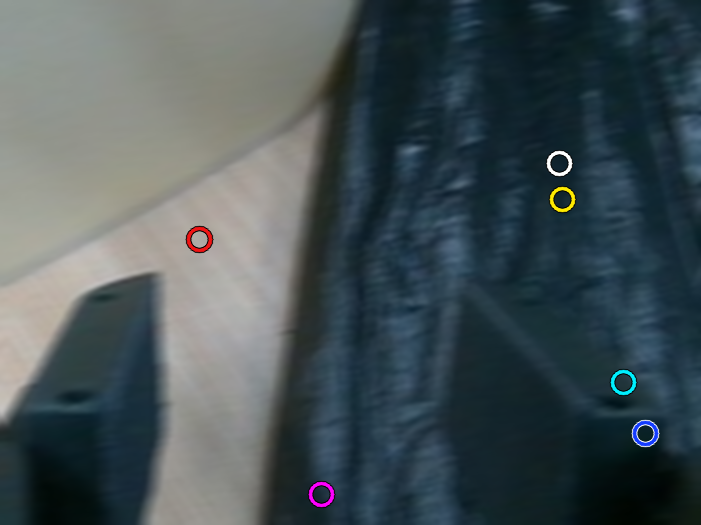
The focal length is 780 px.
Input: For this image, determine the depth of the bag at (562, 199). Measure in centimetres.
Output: around 17.8 cm
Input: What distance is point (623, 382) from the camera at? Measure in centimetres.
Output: around 7.7 cm
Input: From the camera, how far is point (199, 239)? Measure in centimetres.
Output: around 16.8 cm
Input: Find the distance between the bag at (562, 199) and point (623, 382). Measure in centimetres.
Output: around 10.6 cm
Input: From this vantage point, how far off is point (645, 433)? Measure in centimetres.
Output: around 7.2 cm
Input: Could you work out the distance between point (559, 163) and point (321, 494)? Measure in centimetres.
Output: around 9.1 cm
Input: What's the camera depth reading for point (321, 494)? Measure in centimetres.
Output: around 14.2 cm
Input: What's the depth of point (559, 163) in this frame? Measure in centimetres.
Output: around 18.2 cm
